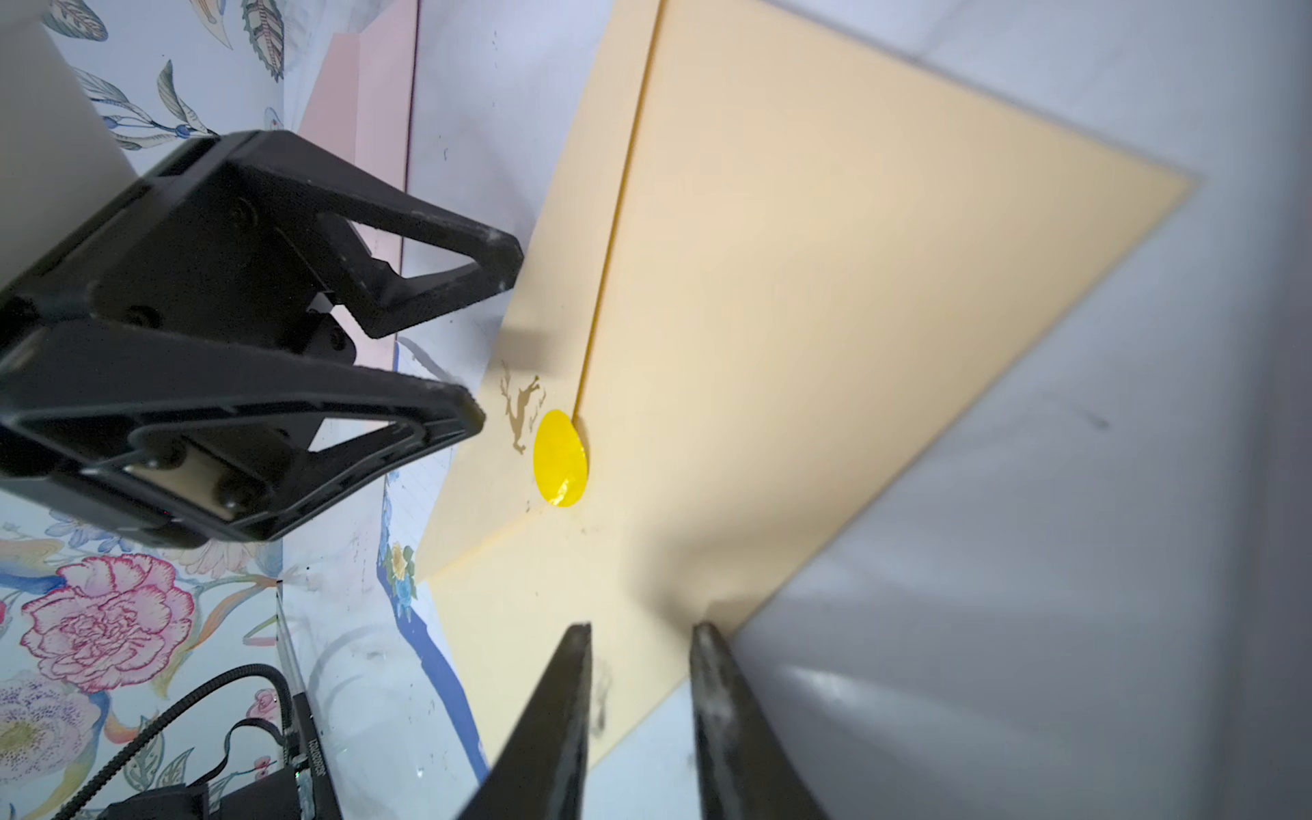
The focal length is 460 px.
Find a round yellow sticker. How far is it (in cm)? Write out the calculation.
Location: (562, 459)
Edge pixels: (561, 411), (561, 507)
Apparent span = 507 - 411 = 96 px
True span ≈ 2.6 cm
Distance = focal length × true span / apparent span = 460 × 2.6 / 96 = 12.5 cm
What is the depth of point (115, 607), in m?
0.536
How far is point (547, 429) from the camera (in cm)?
13.4
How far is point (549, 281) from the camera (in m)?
0.134
